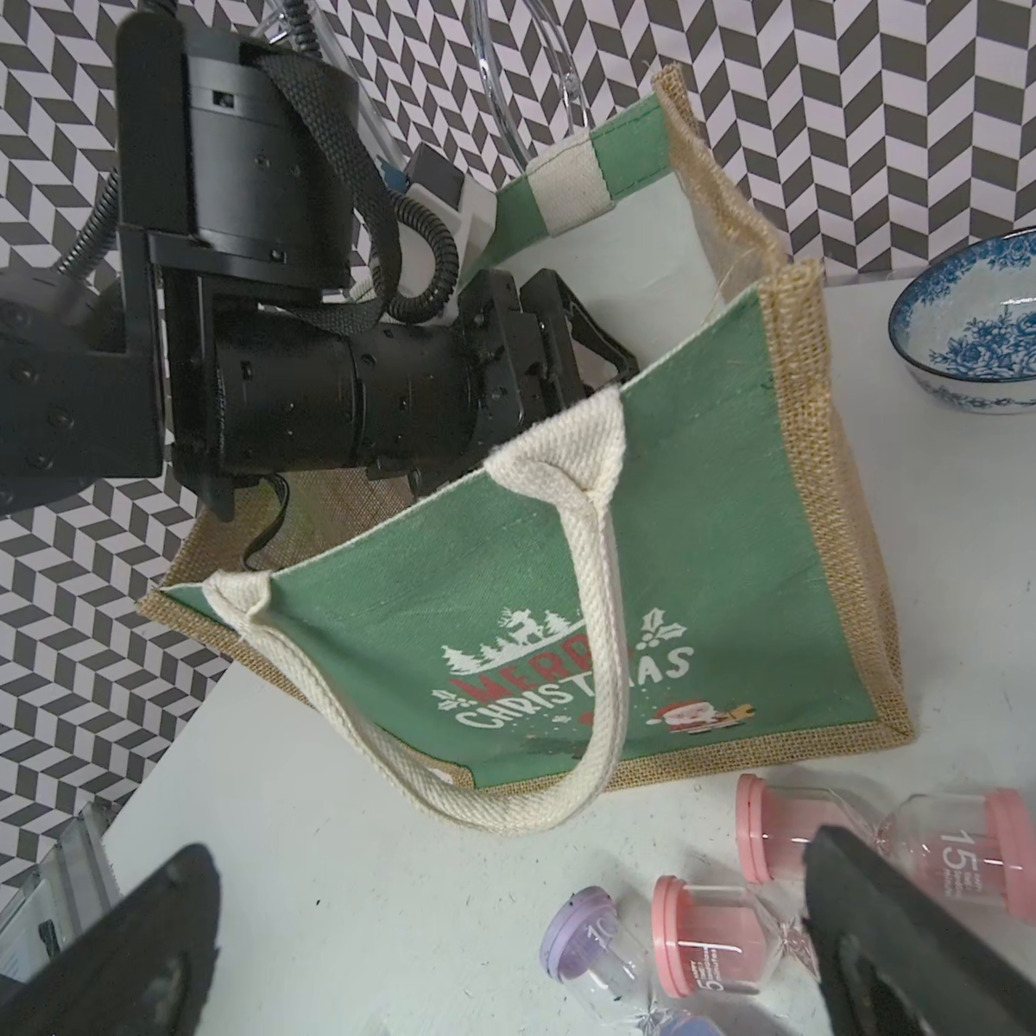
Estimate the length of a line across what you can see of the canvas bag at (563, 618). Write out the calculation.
Actual span: about 20.6 cm
Edges: (404, 791), (825, 336)
Span in pixels = sqrt((825 - 404)^2 + (791 - 336)^2) = 620 px
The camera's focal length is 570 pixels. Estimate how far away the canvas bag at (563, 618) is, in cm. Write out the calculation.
Distance from the camera = focal length * actual span / span in pixels = 570 * 20.6 / 620 = 18.9 cm
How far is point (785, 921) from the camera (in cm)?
25.3
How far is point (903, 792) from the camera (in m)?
0.265
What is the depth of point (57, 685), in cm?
58.4
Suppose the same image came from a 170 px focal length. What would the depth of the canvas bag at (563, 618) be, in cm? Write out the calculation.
Distance from the camera = focal length * actual span / span in pixels = 170 * 20.6 / 620 = 5.6 cm
